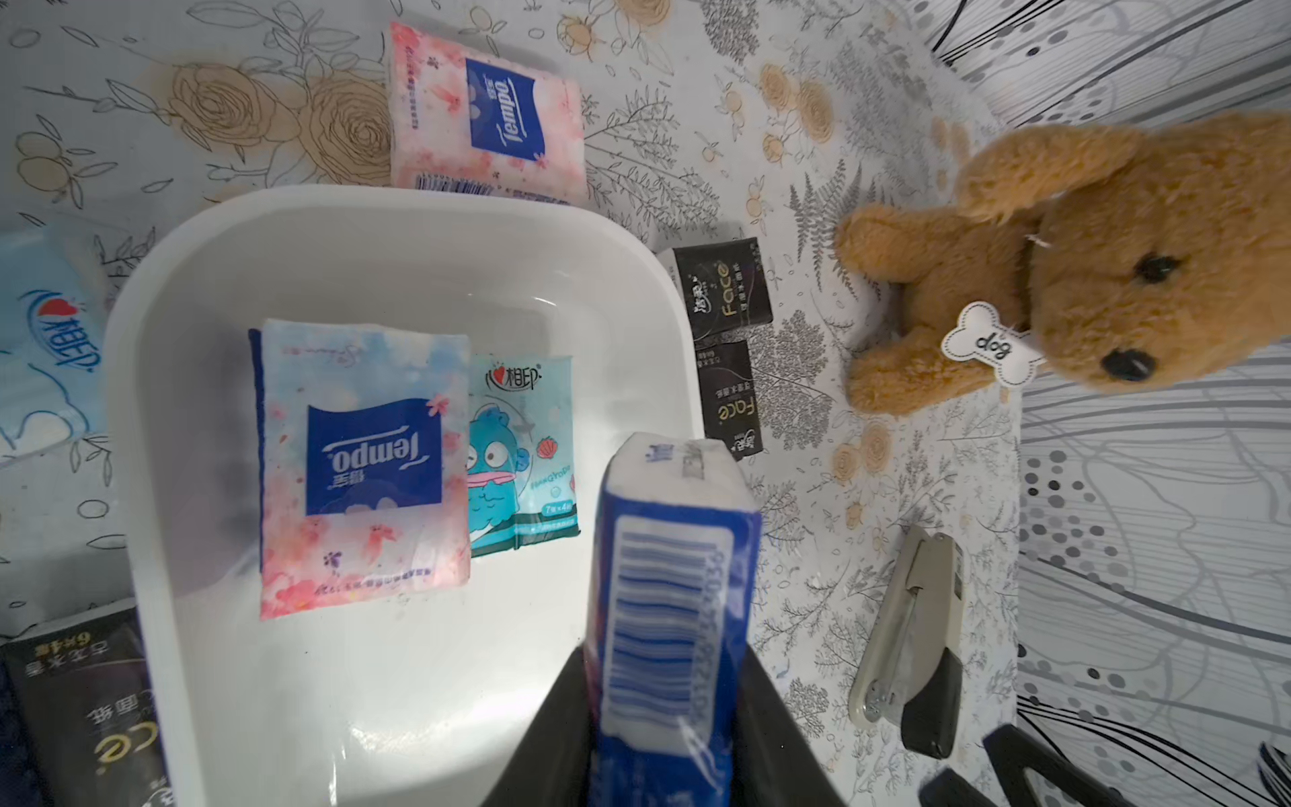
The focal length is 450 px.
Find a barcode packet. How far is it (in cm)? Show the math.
Pixel: (678, 519)
Opposite edges: (589, 617), (746, 632)
Span in pixels = √((746 − 589)² + (632 − 617)²) = 158 px
True span ≈ 2.5 cm
Distance from the camera = focal length × true span ÷ span in pixels = 450 × 2.5 ÷ 158 = 7.1 cm
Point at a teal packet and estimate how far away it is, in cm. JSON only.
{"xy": [522, 506], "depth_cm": 18.1}
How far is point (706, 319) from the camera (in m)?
0.245
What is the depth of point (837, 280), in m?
0.342
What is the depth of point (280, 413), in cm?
11.9
